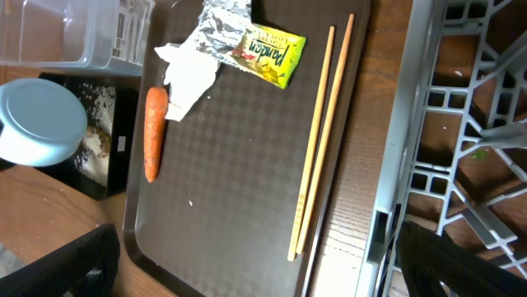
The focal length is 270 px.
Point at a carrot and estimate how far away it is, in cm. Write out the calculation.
Location: (156, 108)
Edge pixels: (148, 180), (158, 87)
Size in pixels = √((158 − 148)² + (180 − 87)²) = 94 px
True size ≈ 13.4 cm
Distance = focal length × true size / size in pixels = 270 × 13.4 / 94 = 38.5 cm
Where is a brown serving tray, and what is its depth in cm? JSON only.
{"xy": [209, 218], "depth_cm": 34.1}
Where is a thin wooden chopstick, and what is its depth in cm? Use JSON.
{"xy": [338, 81], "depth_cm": 25.4}
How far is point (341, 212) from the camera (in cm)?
26.0
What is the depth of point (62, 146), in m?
0.339
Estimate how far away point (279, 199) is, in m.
0.291
